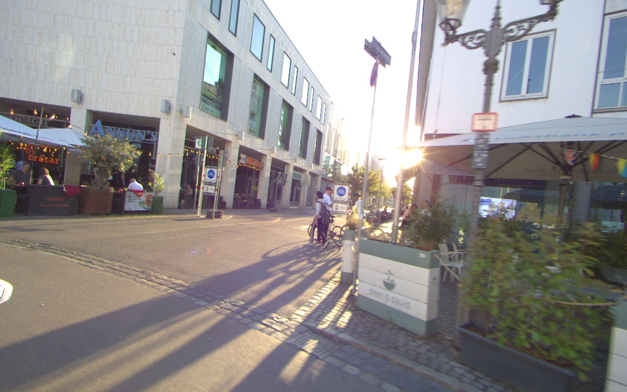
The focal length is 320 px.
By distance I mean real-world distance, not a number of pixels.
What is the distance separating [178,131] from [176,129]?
0.19 meters

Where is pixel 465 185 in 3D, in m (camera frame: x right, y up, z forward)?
(5.85, 0.74, 12.52)

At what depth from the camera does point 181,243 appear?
7931 millimetres

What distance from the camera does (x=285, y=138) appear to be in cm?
3010

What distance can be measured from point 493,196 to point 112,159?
194ft

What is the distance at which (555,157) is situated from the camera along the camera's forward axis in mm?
5860

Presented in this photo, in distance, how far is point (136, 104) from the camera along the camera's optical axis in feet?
51.3

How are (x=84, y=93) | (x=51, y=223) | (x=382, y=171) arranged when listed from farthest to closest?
(x=382, y=171)
(x=84, y=93)
(x=51, y=223)

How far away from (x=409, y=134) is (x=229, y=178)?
1673 cm

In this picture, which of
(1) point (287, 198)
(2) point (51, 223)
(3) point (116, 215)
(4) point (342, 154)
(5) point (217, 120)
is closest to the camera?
(2) point (51, 223)

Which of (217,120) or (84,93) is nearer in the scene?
(84,93)

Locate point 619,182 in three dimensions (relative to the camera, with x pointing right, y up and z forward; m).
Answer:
(6.44, 0.46, 6.80)

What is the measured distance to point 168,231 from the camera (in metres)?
9.48

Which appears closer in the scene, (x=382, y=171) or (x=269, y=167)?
(x=382, y=171)

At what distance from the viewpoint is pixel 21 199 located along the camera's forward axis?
9.29 meters

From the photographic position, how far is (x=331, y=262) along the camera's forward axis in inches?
316

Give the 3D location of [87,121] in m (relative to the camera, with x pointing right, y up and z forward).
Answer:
(-11.15, 3.95, 15.77)

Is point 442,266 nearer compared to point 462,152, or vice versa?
point 442,266

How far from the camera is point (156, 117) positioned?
51.1ft

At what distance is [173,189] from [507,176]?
14.2m

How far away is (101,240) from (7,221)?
3.48m

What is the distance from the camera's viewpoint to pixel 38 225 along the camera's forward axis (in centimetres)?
811

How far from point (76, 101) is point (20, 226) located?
10071mm
